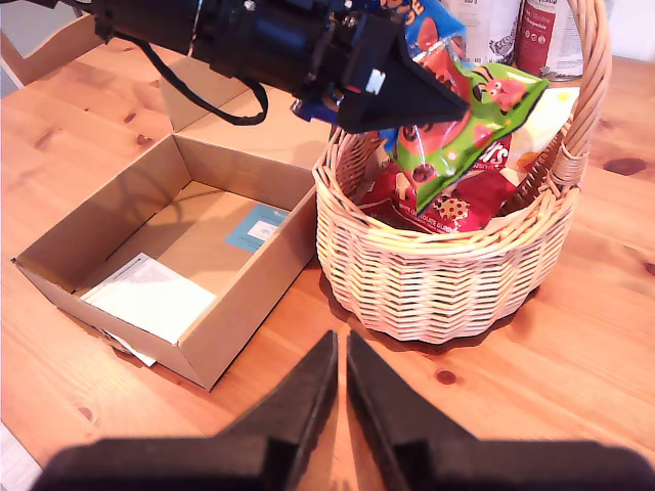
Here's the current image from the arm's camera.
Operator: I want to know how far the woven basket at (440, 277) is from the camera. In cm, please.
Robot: 30.3
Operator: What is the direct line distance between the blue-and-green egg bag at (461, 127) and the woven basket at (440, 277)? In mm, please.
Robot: 95
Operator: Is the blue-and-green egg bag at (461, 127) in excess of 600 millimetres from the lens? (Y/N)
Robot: N
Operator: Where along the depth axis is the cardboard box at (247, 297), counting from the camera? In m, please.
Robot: 0.358
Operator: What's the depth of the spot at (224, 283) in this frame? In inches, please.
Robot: 17.1
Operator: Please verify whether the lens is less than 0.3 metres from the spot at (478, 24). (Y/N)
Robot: N
